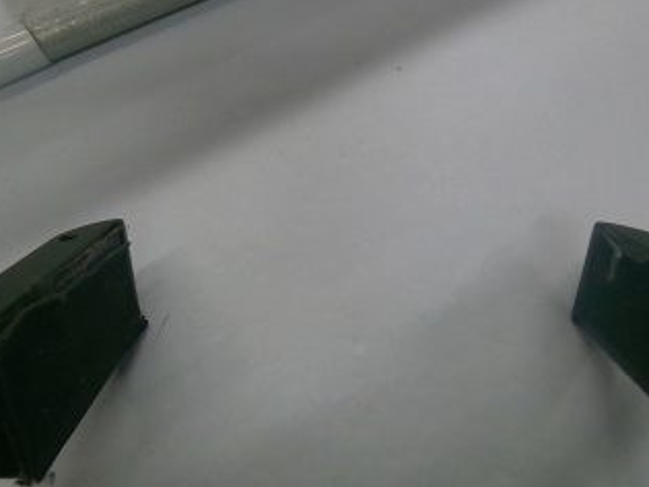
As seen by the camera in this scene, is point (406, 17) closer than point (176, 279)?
No

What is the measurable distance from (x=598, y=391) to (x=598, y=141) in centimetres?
6.4

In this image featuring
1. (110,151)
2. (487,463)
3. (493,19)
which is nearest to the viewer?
(487,463)

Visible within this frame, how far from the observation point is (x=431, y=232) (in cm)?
10.5

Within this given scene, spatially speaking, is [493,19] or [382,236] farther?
[493,19]

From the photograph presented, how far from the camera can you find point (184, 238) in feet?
0.337

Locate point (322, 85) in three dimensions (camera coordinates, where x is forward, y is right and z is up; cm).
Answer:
(12.1, -0.1, 4.3)

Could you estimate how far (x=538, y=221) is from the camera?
106 millimetres

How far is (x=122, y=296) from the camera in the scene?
0.245 feet

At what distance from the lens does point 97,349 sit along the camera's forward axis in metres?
0.069

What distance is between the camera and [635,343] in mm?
63

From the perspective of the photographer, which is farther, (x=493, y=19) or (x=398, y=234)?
(x=493, y=19)

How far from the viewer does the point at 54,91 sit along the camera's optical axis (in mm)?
118

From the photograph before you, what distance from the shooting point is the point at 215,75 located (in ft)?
0.398

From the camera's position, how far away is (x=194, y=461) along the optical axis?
8.5 cm

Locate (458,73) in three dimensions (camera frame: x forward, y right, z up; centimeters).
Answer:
(12.4, 3.7, 4.7)

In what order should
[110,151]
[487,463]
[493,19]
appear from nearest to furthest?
[487,463] < [110,151] < [493,19]

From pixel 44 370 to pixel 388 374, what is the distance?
61 millimetres

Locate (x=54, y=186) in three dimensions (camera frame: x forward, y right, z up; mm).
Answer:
(107, -65, 14)

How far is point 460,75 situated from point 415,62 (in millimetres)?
13

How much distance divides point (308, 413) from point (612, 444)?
61 mm

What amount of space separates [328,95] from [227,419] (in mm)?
83
